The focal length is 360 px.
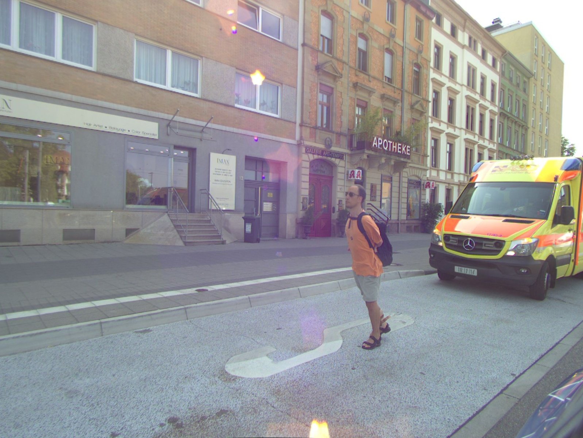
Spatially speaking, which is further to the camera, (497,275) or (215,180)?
(215,180)

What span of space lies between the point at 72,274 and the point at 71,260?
1.75 metres

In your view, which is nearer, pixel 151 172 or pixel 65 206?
pixel 65 206

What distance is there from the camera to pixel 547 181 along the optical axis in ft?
24.1

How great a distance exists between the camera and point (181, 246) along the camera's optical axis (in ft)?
37.1

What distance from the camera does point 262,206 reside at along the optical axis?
1698cm

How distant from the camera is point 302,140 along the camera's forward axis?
1749 cm

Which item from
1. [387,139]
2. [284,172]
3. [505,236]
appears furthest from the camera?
[387,139]

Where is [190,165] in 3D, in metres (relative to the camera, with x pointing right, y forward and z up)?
(-4.01, 14.11, 2.02)

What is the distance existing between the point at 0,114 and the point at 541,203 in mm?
13439

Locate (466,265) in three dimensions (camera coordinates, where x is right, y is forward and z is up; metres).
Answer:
(3.21, 6.89, -0.83)

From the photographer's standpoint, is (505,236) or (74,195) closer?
(505,236)

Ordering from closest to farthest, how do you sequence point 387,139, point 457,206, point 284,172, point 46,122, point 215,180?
1. point 457,206
2. point 46,122
3. point 215,180
4. point 284,172
5. point 387,139

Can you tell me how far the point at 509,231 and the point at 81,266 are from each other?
27.2 ft

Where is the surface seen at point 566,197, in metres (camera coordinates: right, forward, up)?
(5.48, 7.59, 0.42)

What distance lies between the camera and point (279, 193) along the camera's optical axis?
17.7 metres

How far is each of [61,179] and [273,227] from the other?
9055mm

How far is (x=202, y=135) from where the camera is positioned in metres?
14.0

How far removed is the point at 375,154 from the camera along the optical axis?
21.0 m

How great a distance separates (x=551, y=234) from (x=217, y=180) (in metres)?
11.1

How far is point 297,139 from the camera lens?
17.6 meters

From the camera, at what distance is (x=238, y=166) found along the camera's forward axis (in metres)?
15.3

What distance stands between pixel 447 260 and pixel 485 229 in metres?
0.88
